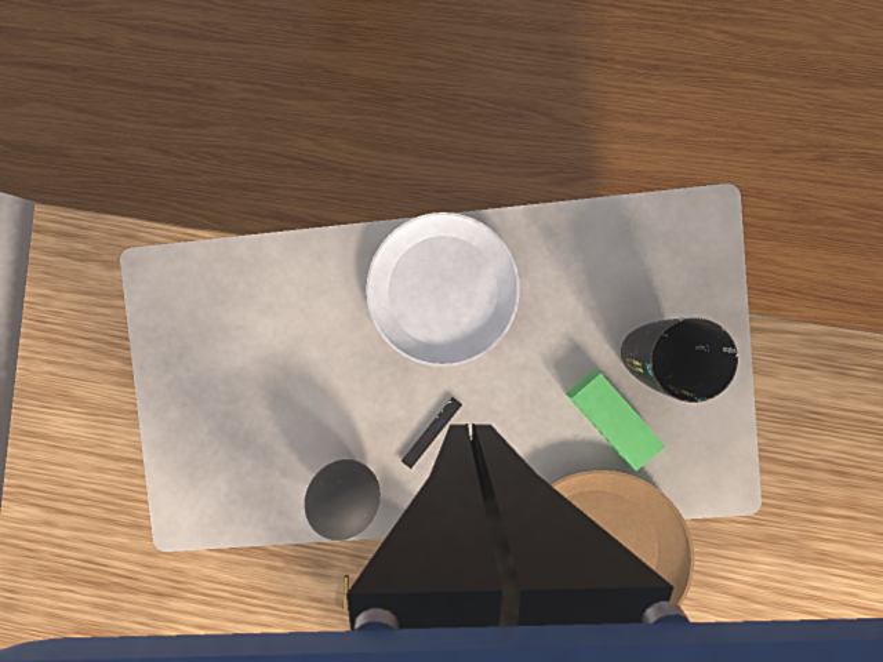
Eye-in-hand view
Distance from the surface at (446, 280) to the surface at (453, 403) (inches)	4.6
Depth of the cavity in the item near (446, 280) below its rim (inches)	0.4
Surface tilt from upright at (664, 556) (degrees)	69
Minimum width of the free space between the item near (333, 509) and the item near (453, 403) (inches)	1.1
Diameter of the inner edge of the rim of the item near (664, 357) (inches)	2.4
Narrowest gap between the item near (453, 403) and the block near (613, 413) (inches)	3.9
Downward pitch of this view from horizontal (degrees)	87
